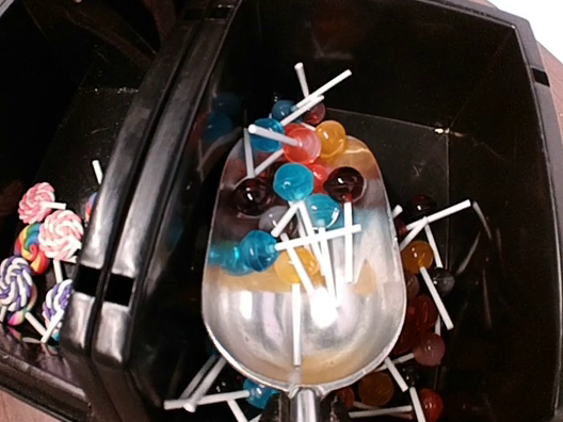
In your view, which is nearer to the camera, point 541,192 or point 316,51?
point 541,192

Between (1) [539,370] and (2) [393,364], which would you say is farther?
(2) [393,364]

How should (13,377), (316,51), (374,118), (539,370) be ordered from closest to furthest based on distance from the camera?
1. (539,370)
2. (13,377)
3. (316,51)
4. (374,118)

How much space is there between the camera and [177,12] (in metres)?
0.12

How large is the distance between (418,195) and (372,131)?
0.131ft

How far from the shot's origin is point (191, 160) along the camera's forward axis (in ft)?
0.31

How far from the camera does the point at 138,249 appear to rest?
0.08 meters

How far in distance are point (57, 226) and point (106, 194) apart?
0.10m

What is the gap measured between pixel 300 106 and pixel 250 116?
0.072ft

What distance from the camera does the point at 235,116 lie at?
0.13 metres

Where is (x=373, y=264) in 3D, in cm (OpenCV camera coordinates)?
(3.0, 1.8, 11.5)

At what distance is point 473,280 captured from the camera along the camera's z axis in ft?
0.41

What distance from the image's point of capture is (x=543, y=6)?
0.37m

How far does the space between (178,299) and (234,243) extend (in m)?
0.03

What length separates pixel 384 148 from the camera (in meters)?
0.17

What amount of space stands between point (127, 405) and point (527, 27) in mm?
188

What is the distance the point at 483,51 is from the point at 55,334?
8.60 inches

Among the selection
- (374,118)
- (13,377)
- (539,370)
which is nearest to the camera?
(539,370)

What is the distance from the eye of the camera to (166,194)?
83mm

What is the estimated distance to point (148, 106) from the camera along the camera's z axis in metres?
0.09

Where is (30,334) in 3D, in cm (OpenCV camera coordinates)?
(-11.8, 5.6, 13.4)

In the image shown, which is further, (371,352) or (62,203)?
(62,203)

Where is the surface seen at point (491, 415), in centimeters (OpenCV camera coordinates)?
(6.5, 6.5, 8.8)
